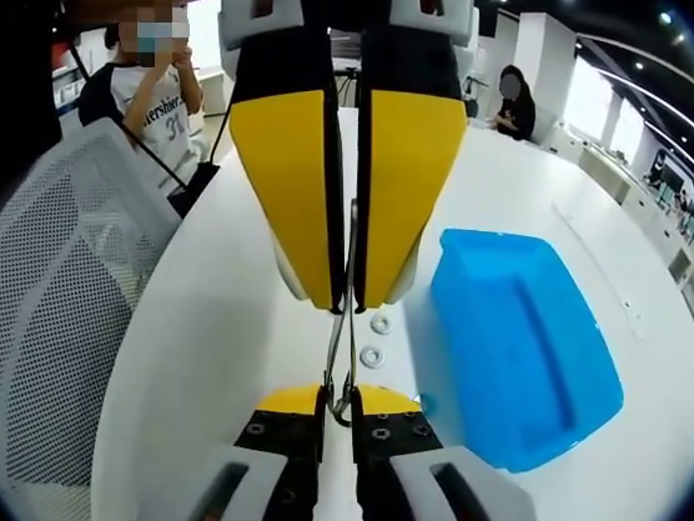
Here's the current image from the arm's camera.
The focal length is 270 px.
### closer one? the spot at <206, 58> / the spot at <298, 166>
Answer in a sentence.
The spot at <298, 166> is closer.

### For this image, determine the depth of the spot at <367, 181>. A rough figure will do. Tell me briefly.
Depth: 5 centimetres.

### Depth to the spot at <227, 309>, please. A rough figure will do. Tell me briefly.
18 centimetres from the camera.

